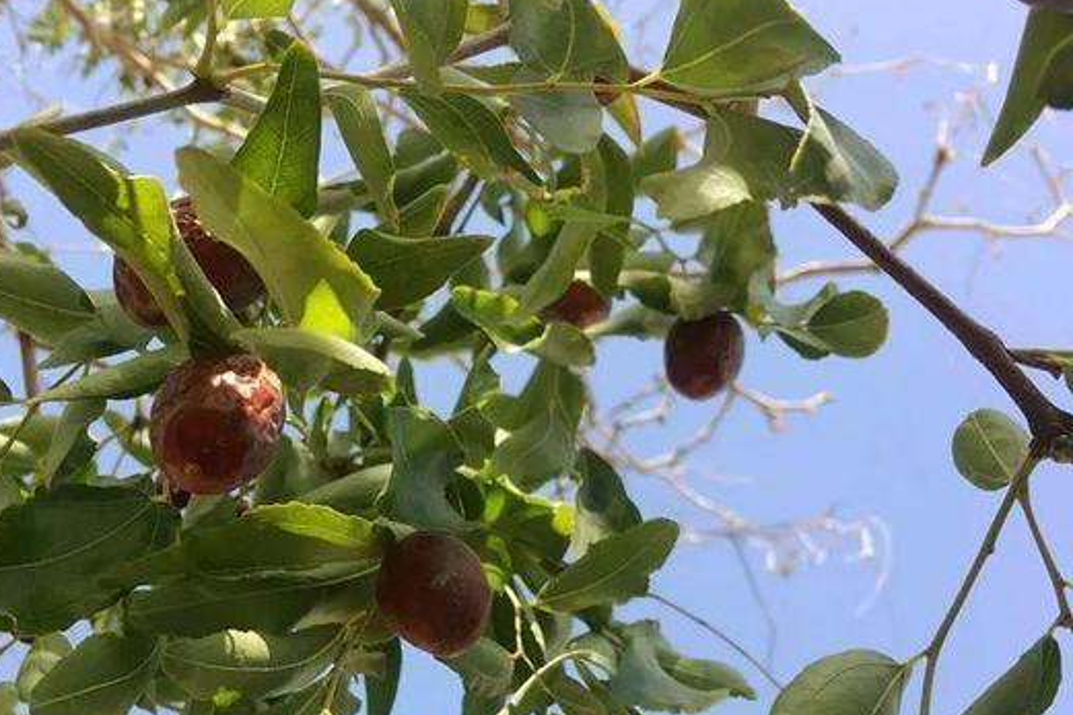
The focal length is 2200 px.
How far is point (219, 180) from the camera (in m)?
0.318
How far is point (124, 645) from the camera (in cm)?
38.0
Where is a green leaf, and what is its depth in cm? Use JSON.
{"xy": [42, 557], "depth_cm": 36.2}
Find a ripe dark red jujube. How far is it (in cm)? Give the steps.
Pixel: (209, 260)
Edges: (114, 289), (246, 260)
Size in pixels = sqrt((246 - 114)**2 + (289 - 260)**2) = 135 px
Actual size ~ 2.3 cm
Distance from the camera = focal length * actual size / size in pixels = 2200 * 2.3 / 135 = 37.5 cm
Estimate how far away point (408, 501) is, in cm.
36.9
